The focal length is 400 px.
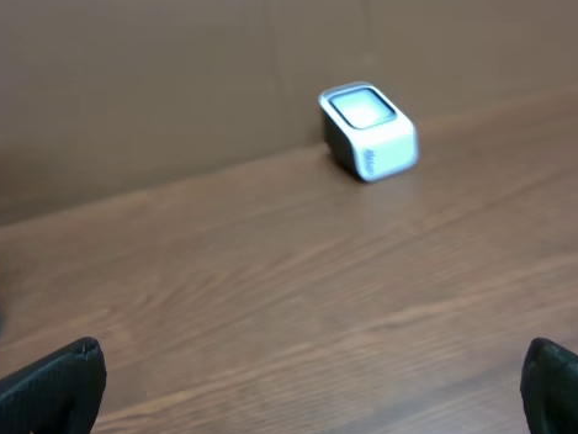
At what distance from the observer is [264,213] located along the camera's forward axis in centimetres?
49.2

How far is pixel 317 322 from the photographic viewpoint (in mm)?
335

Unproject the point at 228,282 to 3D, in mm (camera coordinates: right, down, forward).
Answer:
(-59, 65, 396)

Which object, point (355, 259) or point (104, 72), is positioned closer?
point (355, 259)

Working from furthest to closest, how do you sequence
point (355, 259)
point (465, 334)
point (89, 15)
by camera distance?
point (89, 15) > point (355, 259) > point (465, 334)

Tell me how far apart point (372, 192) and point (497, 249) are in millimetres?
166

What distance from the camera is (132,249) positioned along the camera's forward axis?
0.474 m

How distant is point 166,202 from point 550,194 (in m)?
0.475

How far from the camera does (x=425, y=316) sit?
1.049 feet

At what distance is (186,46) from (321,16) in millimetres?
190

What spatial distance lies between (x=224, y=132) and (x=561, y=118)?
507 mm

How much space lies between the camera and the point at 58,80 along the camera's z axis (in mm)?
522

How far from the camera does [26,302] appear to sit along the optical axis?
0.424m

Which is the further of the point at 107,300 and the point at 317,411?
the point at 107,300

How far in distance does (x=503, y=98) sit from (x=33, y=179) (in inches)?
29.85

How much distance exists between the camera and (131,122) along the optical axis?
0.567 m

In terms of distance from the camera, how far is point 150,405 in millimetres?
296

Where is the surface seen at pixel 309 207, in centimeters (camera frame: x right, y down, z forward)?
(2.6, -1.1, 48.8)

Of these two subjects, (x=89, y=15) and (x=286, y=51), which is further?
(x=286, y=51)

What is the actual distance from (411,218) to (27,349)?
393mm

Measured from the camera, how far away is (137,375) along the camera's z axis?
1.052 feet

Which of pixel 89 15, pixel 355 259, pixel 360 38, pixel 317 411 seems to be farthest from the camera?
pixel 360 38

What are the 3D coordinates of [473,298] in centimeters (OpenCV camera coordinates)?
(15.4, 6.8, 32.6)
